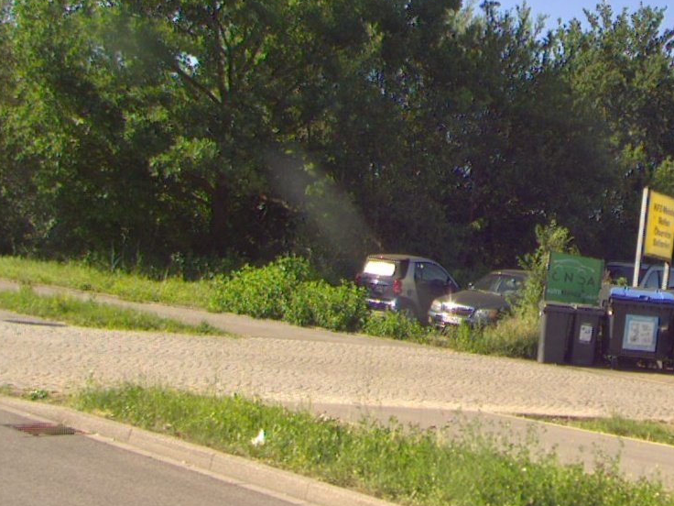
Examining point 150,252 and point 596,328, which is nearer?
point 596,328

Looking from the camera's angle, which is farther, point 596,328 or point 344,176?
point 344,176

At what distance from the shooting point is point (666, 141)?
115 feet

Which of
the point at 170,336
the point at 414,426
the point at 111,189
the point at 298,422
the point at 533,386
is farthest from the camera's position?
the point at 111,189

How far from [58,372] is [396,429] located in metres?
4.83

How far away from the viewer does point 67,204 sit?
2525cm

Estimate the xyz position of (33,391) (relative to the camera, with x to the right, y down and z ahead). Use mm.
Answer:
(-2975, 1362, 9834)

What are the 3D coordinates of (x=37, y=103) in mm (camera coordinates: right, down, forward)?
(-6749, -3293, 23125)

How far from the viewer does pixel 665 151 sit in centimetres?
3583

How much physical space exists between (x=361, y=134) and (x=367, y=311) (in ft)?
19.0

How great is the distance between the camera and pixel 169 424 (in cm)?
829

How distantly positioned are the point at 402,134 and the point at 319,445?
63.2 feet

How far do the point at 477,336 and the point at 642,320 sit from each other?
119 inches

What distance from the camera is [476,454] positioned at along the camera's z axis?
709 centimetres

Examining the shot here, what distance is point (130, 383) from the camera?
34.3 ft

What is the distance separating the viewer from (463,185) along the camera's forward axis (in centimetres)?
2943

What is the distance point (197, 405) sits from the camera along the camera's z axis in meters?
8.57

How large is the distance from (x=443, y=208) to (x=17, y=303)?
12.0 m

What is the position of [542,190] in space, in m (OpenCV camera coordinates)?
(5.74, -1.72, 24.87)

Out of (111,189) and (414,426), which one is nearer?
(414,426)

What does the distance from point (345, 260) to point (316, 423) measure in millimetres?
14470

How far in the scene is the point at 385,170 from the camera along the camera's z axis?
23407 millimetres

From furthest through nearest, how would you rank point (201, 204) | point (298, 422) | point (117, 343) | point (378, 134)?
1. point (201, 204)
2. point (378, 134)
3. point (117, 343)
4. point (298, 422)
